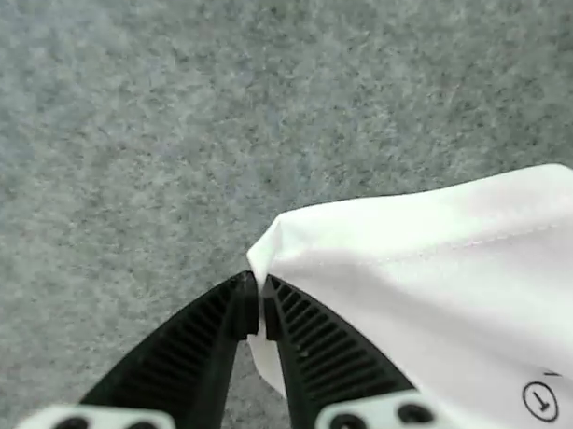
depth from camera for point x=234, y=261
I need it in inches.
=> 5.2 inches
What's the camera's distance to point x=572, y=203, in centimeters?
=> 11.4 centimeters
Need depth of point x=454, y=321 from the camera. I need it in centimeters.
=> 12.1 centimeters
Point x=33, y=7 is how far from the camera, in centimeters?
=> 11.1 centimeters
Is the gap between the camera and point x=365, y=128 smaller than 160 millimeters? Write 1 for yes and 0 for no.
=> 1
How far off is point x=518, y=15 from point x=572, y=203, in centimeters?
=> 5.1 centimeters
